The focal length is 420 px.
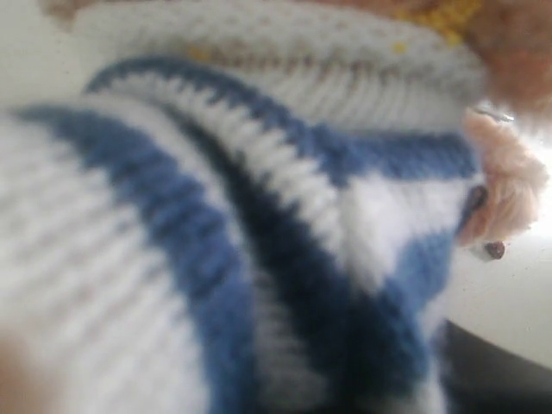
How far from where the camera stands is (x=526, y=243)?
1.457 ft

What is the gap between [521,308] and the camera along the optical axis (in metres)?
0.417

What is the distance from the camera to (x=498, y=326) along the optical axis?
39.3 cm

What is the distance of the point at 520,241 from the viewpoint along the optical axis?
1.441 ft

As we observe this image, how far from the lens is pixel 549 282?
0.451m

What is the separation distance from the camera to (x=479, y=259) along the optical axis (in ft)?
1.309

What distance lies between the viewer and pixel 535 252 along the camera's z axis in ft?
1.472
